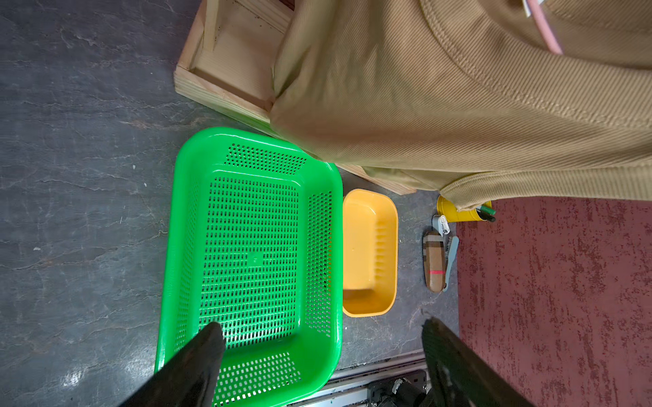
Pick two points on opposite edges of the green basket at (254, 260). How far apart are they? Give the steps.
True span ≈ 26.2 cm
Opposite edges: (166, 261), (342, 278)
Apparent span = sqrt((342 - 166)^2 + (278 - 261)^2) = 177 px
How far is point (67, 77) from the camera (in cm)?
32.6
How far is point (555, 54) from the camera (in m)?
0.134
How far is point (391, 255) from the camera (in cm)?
54.0
